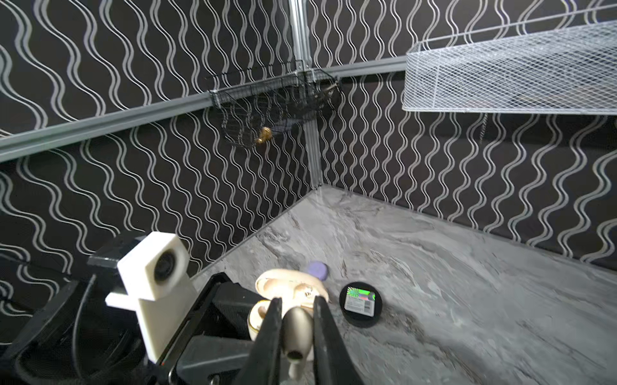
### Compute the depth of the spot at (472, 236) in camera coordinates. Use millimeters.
About 554 millimeters

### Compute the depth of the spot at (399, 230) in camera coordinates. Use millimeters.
About 609 millimeters

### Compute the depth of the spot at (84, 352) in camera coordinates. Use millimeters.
About 165 millimeters

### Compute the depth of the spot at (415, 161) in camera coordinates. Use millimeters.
About 650 millimeters

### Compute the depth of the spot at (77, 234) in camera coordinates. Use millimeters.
About 427 millimeters

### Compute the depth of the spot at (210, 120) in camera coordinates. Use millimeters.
About 569 millimeters

